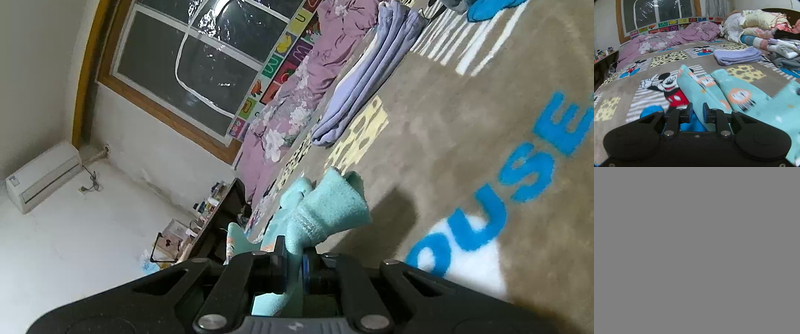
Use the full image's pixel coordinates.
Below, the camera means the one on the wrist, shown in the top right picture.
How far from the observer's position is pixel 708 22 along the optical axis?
1317 millimetres

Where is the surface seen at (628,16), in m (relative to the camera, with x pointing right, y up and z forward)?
(-1.194, 1.146, 1.016)

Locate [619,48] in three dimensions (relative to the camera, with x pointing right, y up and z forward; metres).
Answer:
(-1.410, 0.626, 1.210)

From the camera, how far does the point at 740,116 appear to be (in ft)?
0.273

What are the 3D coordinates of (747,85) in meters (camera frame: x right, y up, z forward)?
(0.143, -0.006, 0.247)

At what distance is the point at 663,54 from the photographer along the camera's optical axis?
83.0 cm

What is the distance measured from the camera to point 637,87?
0.358 m

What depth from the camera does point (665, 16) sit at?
4.187 feet

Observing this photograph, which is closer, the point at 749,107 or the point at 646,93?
the point at 749,107

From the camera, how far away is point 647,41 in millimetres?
1124

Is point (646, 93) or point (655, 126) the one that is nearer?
point (655, 126)

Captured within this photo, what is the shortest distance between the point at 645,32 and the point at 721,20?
1.380 m

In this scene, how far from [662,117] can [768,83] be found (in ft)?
1.161

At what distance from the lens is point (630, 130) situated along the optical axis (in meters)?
0.051

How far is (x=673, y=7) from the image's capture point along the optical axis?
121.6 centimetres

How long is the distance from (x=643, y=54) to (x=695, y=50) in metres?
0.704

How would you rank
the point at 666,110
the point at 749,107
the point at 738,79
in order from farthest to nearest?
the point at 738,79, the point at 666,110, the point at 749,107

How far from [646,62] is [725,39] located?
43.07 inches

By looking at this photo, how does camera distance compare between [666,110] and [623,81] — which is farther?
[623,81]

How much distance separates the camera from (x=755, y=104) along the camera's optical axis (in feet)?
0.593

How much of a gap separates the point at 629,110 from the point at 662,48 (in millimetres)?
1072

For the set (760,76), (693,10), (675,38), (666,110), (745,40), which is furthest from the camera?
(693,10)

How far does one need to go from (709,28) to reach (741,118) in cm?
148.7
